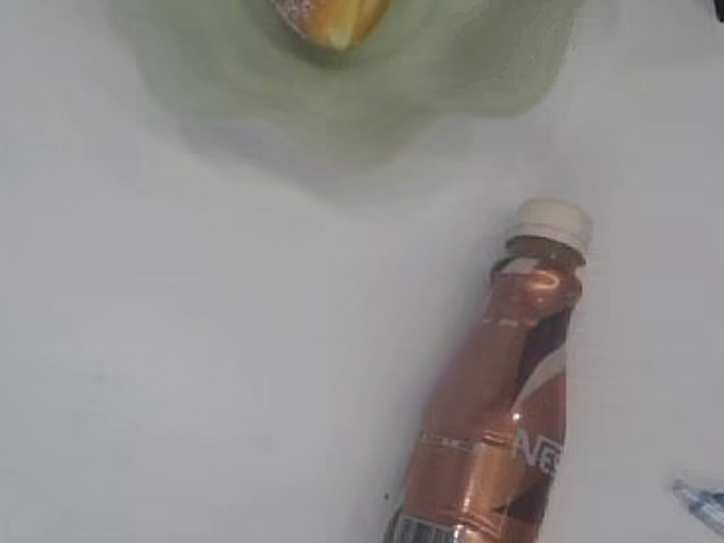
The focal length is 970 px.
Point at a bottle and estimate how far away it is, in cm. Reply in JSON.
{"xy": [464, 528], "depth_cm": 35.9}
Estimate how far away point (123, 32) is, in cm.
43.0
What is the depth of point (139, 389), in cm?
41.6
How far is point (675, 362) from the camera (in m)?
0.425
